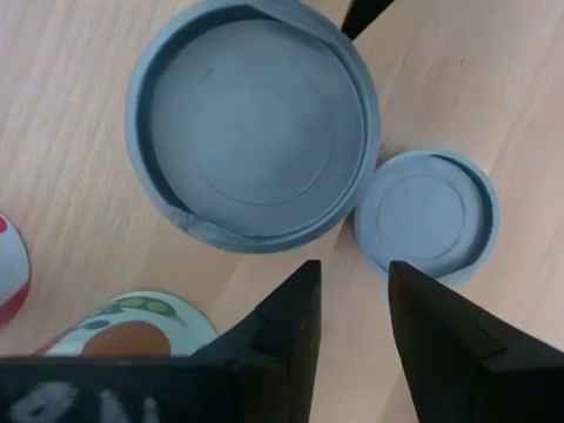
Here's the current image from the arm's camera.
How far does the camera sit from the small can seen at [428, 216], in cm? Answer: roughly 17.2 centimeters
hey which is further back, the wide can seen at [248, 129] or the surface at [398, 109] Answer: the surface at [398, 109]
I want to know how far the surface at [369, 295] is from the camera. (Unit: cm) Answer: roughly 20.4 centimeters
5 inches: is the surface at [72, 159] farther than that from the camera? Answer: yes
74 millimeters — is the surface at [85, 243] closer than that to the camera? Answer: no
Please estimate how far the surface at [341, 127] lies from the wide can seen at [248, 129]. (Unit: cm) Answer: roughly 2.6 centimeters
